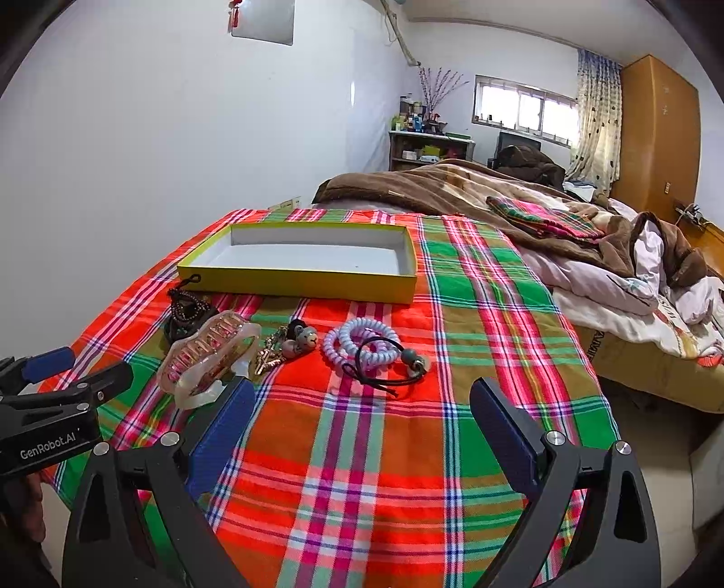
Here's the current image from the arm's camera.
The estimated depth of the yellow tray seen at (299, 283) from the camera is 0.280m.
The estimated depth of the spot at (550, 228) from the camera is 0.605m.
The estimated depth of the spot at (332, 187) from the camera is 0.667m.
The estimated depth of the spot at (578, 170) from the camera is 1.697m.
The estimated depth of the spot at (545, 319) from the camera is 0.266m.
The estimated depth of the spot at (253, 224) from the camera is 0.398m.
